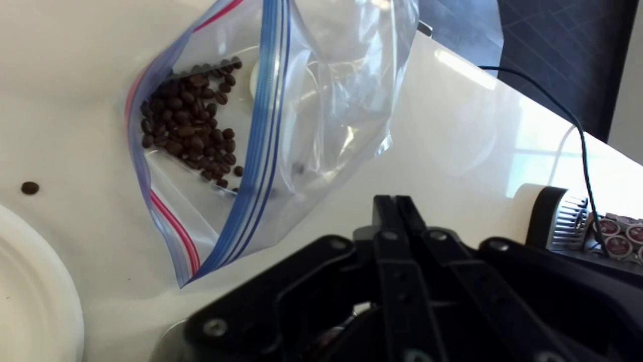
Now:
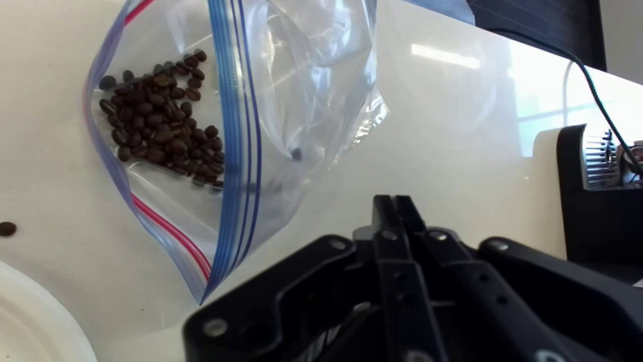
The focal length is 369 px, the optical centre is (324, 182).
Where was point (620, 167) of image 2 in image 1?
[585, 233]
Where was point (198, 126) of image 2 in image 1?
[217, 127]
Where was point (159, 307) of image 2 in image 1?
[144, 280]
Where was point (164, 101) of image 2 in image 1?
[194, 99]
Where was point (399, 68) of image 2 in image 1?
[413, 105]
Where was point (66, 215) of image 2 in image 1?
[83, 185]
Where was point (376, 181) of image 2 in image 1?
[362, 204]
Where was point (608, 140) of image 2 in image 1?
[582, 207]
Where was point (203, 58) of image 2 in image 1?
[238, 66]
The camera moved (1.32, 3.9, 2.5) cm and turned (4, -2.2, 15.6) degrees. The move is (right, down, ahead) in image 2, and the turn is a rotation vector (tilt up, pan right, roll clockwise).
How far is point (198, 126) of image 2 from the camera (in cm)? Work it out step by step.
In image 1: (217, 127)
Lens distortion: small
Without the rotation = (217, 127) rotated by (-4, 2.2, -15.6) degrees = (225, 182)
Shift in y = 182 - 126 = 56 px
Pixels from centre = 182 - 182 = 0 px
Depth = (focal length * move down - pixels from centre * move ahead) / shift = (369 * 3.9 - 0 * 2.5) / 56 = (1439.1 - 0) / 56 = 1439.1 / 56 = 25.7 cm
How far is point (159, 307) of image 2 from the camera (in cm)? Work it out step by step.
In image 1: (144, 280)
Lens distortion: small
Without the rotation = (144, 280) rotated by (-4, 2.2, -15.6) degrees = (193, 350)
Shift in y = 350 - 307 = 43 px
Pixels from centre = 350 - 182 = 168 px
Depth = (focal length * move down - pixels from centre * move ahead) / shift = (369 * 3.9 - 168 * 2.5) / 43 = (1439.1 - 420) / 43 = 1019.1 / 43 = 23.7 cm
